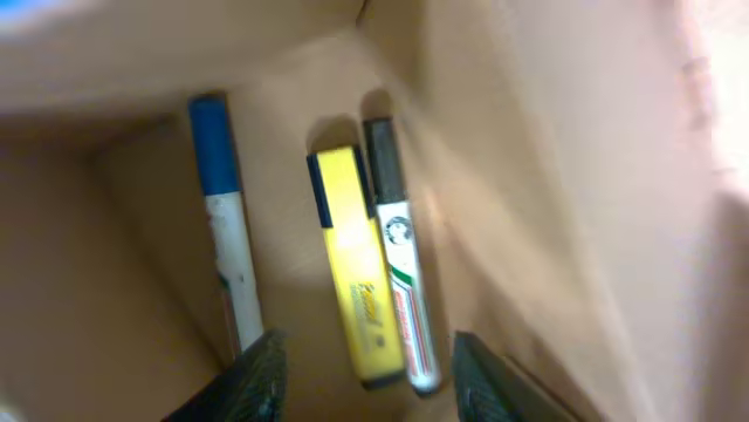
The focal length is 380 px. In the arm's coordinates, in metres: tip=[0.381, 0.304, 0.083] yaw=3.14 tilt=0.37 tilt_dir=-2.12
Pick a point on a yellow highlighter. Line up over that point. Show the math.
Yellow highlighter: pixel (350, 270)
Going straight down, the gripper lands at: (336, 265)
Error right in the image ≈ 0.007 m
Error up in the image ≈ -0.003 m
Image right, in the arm's axes = (cos(yaw), sin(yaw)) = (cos(3.14), sin(3.14)) = (-1.000, 0.002)
Image up, in the arm's axes = (-sin(yaw), cos(yaw)) = (-0.002, -1.000)
Move = error right · image right + error up · image up = 0.007 · (-1.000, 0.002) + (-0.003) · (-0.002, -1.000) = (-0.007, 0.003) m
Goal = tip + move = (0.381, 0.304) + (-0.007, 0.003) = (0.374, 0.307) m
Length of the move = √((-0.007)² + 0.003²) = 0.008 m
Lined up already (within 0.02 m)? 0.008 < 0.02, so yes
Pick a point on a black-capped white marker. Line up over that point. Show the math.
Black-capped white marker: pixel (399, 281)
Going straight down, the gripper lands at: (336, 265)
Error right in the image ≈ 0.030 m
Error up in the image ≈ -0.009 m
Image right, in the arm's axes = (cos(yaw), sin(yaw)) = (cos(3.14), sin(3.14)) = (-1.000, 0.002)
Image up, in the arm's axes = (-sin(yaw), cos(yaw)) = (-0.002, -1.000)
Move = error right · image right + error up · image up = 0.030 · (-1.000, 0.002) + (-0.009) · (-0.002, -1.000) = (-0.030, 0.009) m
Goal = tip + move = (0.381, 0.304) + (-0.030, 0.009) = (0.351, 0.313) m
Length of the move = √((-0.030)² + 0.009²) = 0.031 m
Lined up already (within 0.02 m)? 0.031 ≥ 0.02, so no
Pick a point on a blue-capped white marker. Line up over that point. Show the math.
Blue-capped white marker: pixel (225, 223)
Going straight down, the gripper lands at: (336, 265)
Error right in the image ≈ -0.048 m
Error up in the image ≈ 0.021 m
Image right, in the arm's axes = (cos(yaw), sin(yaw)) = (cos(3.14), sin(3.14)) = (-1.000, 0.002)
Image up, in the arm's axes = (-sin(yaw), cos(yaw)) = (-0.002, -1.000)
Move = error right · image right + error up · image up = -0.048 · (-1.000, 0.002) + 0.021 · (-0.002, -1.000) = (0.048, -0.021) m
Goal = tip + move = (0.381, 0.304) + (0.048, -0.021) = (0.429, 0.283) m
Length of the move = √(0.048² + (-0.021)²) = 0.052 m
Lined up already (within 0.02 m)? 0.052 ≥ 0.02, so no
